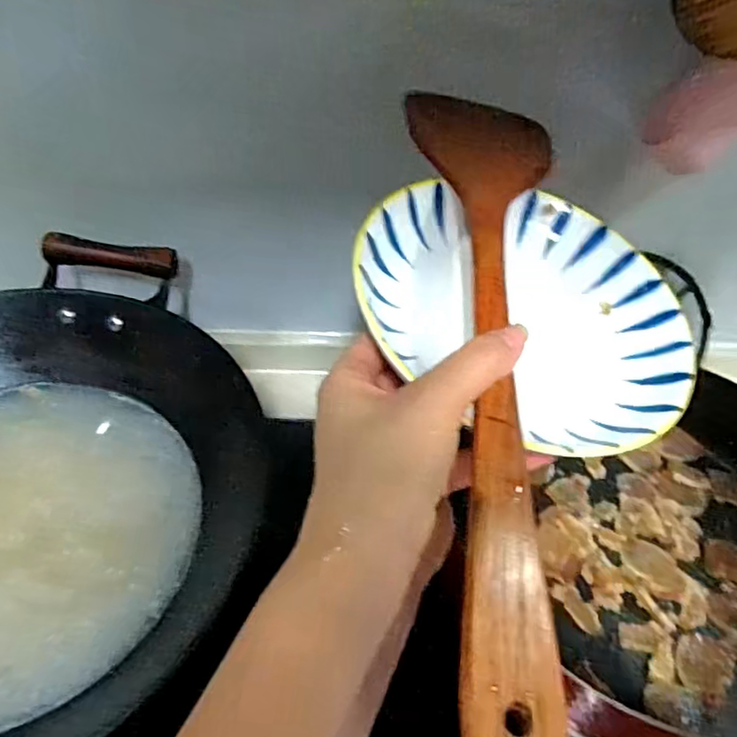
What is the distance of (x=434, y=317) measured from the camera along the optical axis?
32.8 cm

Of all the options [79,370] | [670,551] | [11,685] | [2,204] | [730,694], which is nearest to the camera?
[11,685]

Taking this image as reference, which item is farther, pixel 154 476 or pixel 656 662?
pixel 154 476

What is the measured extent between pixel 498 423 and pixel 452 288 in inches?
4.53

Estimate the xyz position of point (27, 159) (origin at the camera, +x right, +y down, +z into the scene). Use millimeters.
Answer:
(-351, -214, 631)

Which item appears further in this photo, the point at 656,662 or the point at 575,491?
the point at 575,491

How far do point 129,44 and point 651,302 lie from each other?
619 mm

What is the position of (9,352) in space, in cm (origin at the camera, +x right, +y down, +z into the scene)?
(-28.9, -1.3, 48.8)

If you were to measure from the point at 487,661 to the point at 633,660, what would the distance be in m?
0.255

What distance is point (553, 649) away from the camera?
201mm

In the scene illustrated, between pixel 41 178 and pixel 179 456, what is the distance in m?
0.389

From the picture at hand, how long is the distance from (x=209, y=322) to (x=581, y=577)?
0.600 metres

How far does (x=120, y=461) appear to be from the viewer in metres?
0.453

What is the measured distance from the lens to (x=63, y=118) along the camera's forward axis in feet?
2.136

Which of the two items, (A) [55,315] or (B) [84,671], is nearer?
(B) [84,671]

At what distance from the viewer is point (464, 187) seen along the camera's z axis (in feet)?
1.113

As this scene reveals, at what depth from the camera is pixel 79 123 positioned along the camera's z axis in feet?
2.182

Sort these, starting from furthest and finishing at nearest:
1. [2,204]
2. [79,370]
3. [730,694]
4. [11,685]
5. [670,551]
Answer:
1. [2,204]
2. [79,370]
3. [670,551]
4. [730,694]
5. [11,685]

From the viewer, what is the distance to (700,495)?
1.569 ft

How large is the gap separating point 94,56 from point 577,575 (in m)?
0.684

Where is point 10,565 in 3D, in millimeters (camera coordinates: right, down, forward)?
(-233, 128, 389)

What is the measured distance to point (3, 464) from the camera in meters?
0.444

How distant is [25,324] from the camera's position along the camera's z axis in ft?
1.600
